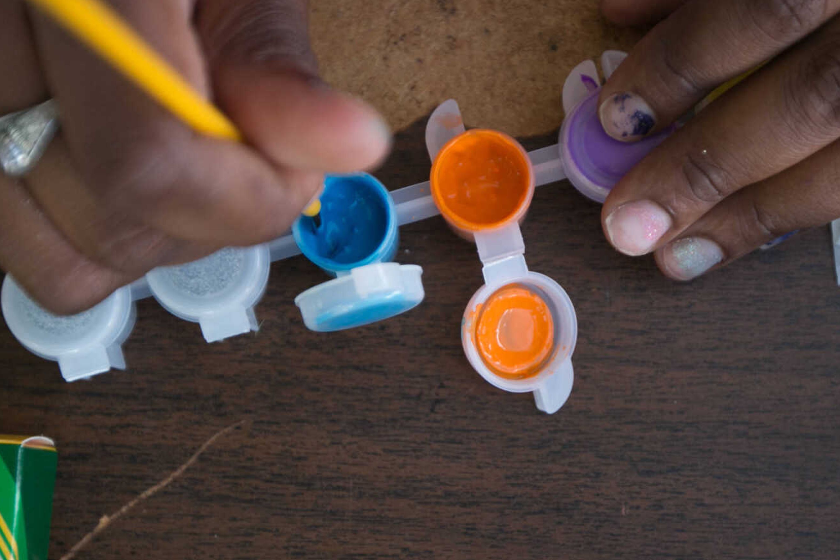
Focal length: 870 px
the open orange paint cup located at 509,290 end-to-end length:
7 cm
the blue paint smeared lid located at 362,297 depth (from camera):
18 cm
